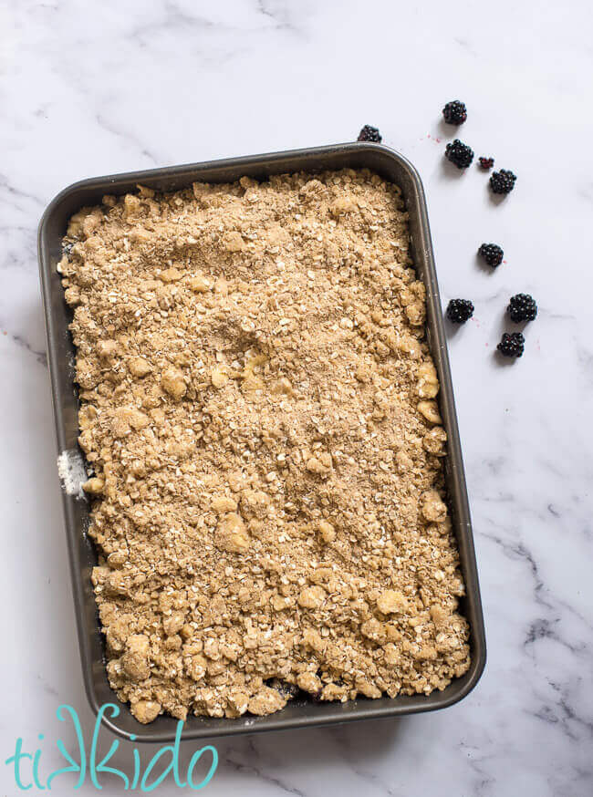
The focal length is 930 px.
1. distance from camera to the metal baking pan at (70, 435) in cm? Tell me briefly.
The depth of the metal baking pan at (70, 435) is 57.6 cm.
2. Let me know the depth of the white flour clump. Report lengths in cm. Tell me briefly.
From where the picture was taken, the white flour clump is about 57.2 cm away.
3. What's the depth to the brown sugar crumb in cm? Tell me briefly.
The brown sugar crumb sits 56.6 cm from the camera.
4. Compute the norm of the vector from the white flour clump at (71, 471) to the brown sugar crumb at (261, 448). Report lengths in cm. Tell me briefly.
Straight-line distance, the white flour clump at (71, 471) to the brown sugar crumb at (261, 448): 11.7 cm.
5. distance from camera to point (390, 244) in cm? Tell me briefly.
Seen from the camera, point (390, 244) lies at a depth of 57.9 cm.
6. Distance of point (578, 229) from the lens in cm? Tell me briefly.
Point (578, 229) lies at roughly 64.0 cm from the camera.
